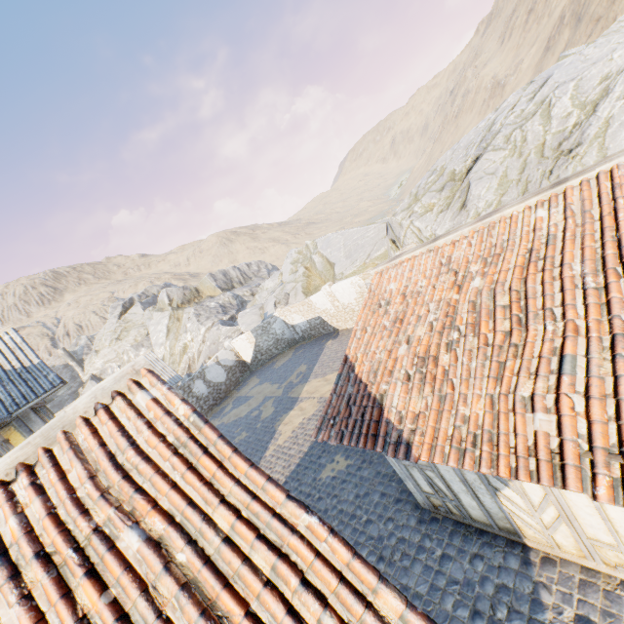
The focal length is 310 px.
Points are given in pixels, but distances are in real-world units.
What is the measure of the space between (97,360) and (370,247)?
4705 centimetres

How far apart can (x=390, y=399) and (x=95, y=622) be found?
390 centimetres

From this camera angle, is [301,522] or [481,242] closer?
[301,522]

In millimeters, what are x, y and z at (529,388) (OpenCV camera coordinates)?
(2368, 832, 3391)

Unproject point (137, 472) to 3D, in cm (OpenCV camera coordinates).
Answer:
(-160, 148, 287)

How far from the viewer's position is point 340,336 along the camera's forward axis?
20.1m

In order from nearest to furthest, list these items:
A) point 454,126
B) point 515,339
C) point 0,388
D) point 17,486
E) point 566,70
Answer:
point 17,486
point 515,339
point 0,388
point 566,70
point 454,126

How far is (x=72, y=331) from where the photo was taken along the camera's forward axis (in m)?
74.1

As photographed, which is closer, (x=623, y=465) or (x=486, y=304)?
(x=623, y=465)

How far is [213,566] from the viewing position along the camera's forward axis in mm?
2363

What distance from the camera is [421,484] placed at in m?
6.23

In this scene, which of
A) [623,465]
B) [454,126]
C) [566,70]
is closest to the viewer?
[623,465]

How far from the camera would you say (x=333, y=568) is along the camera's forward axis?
2.33 m

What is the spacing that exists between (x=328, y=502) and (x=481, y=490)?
477 cm

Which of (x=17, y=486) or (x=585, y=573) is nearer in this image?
(x=17, y=486)

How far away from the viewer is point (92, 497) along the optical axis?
2697 mm

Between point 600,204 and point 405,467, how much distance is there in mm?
5342

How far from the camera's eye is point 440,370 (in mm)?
4406

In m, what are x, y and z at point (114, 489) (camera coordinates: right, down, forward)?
(-1.75, 1.58, 2.77)

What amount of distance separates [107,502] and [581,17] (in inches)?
2488

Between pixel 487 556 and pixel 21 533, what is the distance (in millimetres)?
6477

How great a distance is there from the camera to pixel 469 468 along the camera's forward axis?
11.0 ft

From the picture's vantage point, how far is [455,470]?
16.9ft
